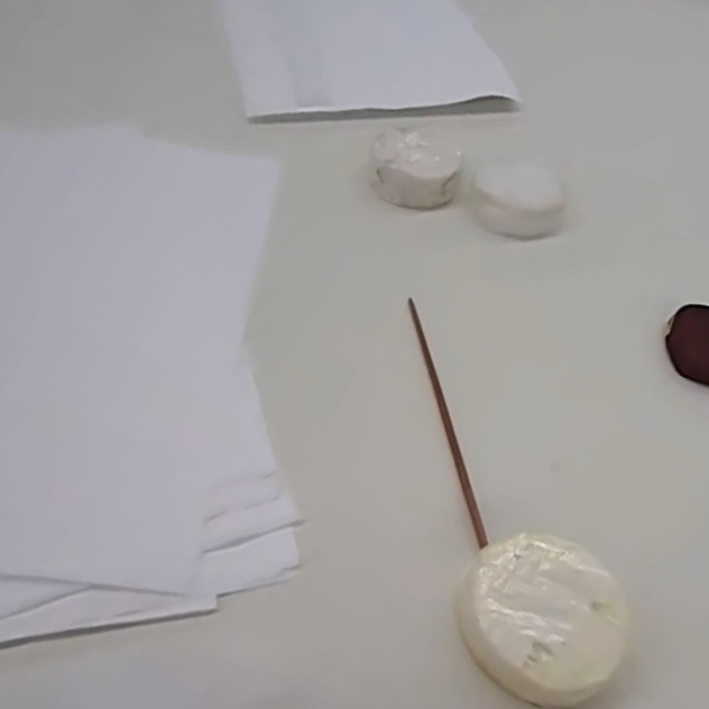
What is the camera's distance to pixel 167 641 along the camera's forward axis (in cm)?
38.1

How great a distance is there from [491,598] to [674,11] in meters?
1.069

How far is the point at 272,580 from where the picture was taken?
413 millimetres

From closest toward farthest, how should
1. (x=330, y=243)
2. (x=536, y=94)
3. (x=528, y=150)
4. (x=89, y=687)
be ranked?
(x=89, y=687), (x=330, y=243), (x=528, y=150), (x=536, y=94)

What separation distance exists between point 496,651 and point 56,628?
0.840ft

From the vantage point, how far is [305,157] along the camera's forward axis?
69.3 centimetres

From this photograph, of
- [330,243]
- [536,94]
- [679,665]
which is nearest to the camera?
[679,665]

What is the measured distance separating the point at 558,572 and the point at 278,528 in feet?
0.589

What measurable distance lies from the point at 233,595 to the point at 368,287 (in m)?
0.283

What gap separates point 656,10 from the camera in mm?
1075

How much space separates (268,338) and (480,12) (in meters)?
0.706

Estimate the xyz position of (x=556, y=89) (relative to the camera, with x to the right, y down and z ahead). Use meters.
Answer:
(0.262, -0.344, 0.873)

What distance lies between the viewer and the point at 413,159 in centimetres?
67.9

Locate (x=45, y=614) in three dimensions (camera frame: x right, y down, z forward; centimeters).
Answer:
(-18.3, 15.3, 37.7)

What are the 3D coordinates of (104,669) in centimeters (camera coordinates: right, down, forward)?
(-14.6, 18.4, 37.1)

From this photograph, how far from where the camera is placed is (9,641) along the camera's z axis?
0.367m

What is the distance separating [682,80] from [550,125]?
0.980 feet

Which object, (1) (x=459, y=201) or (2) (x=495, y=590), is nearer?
(2) (x=495, y=590)

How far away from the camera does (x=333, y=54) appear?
853 mm

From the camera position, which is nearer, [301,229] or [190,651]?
[190,651]

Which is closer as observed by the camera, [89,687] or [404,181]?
[89,687]

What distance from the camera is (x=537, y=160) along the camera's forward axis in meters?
0.715

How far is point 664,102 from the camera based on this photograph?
904 millimetres
